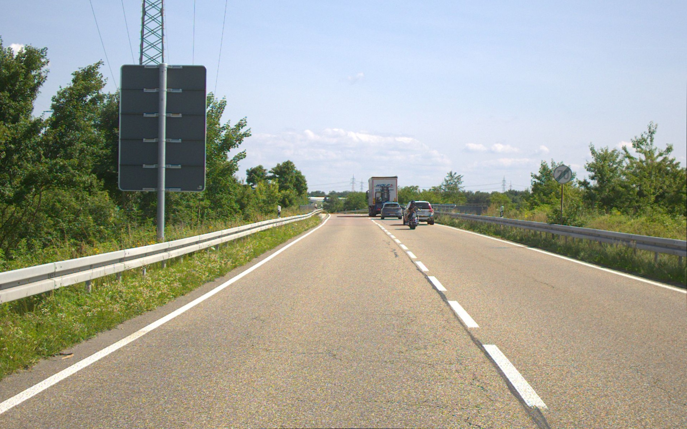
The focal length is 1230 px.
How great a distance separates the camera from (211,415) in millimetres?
8573

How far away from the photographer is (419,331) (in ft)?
46.7

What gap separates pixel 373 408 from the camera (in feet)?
29.2

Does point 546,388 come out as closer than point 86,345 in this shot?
Yes

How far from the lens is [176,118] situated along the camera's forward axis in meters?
31.9

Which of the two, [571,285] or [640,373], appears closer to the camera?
[640,373]

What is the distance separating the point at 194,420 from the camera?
27.3 feet

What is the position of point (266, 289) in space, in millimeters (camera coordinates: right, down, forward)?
(-1288, 1345, 20985)

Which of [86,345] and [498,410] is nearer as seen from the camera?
[498,410]

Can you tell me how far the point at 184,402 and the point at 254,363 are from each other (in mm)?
2205

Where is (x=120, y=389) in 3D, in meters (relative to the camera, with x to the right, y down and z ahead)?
(-1.76, 1.42, 9.75)

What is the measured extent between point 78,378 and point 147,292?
616cm

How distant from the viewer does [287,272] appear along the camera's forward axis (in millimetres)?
25729

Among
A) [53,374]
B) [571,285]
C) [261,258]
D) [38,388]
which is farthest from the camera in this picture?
[261,258]

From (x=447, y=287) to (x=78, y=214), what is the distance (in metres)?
23.3

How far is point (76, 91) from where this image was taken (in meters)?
41.6

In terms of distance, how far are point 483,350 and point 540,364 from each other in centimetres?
119

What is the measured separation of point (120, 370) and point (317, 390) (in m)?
2.01

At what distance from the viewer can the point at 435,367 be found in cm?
1130

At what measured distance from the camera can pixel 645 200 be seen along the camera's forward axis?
55590 millimetres

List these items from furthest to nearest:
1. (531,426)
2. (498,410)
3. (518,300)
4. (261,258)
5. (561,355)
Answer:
(261,258)
(518,300)
(561,355)
(498,410)
(531,426)

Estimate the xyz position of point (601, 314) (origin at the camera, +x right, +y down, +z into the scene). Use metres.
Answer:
(3.49, 1.39, 16.44)

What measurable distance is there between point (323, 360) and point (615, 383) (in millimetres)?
2827
